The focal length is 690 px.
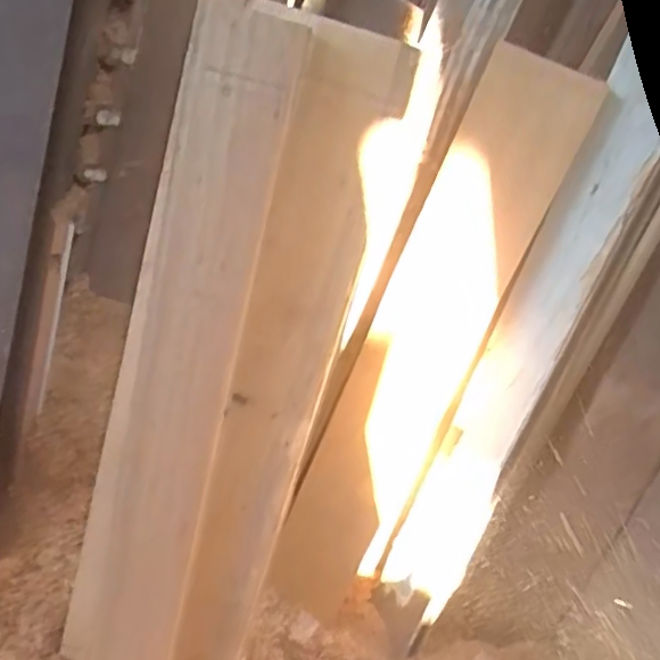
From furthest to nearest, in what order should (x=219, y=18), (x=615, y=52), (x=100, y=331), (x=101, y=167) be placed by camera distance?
(x=100, y=331) → (x=101, y=167) → (x=615, y=52) → (x=219, y=18)

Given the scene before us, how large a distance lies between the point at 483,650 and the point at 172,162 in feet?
2.486

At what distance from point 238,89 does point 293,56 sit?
5.2cm

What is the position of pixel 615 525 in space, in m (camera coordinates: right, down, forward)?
(0.335, 0.229, 0.808)

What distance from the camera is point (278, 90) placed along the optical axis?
0.576 metres

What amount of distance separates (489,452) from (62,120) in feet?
1.882

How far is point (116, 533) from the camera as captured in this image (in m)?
0.739

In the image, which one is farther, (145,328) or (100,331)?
(100,331)

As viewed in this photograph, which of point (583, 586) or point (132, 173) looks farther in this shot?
point (583, 586)

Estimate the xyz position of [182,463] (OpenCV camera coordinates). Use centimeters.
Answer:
(-14.2, 12.8, 66.1)

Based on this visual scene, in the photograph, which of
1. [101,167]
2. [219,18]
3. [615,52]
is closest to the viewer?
[219,18]

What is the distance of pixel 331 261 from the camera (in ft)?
2.111

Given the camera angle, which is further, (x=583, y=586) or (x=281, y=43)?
(x=583, y=586)

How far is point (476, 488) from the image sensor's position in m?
0.794

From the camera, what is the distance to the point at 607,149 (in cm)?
62.6

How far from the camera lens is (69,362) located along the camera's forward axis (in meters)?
0.784

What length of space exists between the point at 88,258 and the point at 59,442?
0.710ft

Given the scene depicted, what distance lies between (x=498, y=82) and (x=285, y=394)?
0.350 m

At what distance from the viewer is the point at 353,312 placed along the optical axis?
0.813 m

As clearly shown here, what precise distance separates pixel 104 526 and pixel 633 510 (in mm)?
599

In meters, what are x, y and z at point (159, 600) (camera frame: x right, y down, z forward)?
(-0.178, 0.283, 0.720)

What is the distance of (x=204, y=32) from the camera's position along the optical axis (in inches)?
22.88

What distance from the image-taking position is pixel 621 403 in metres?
0.760
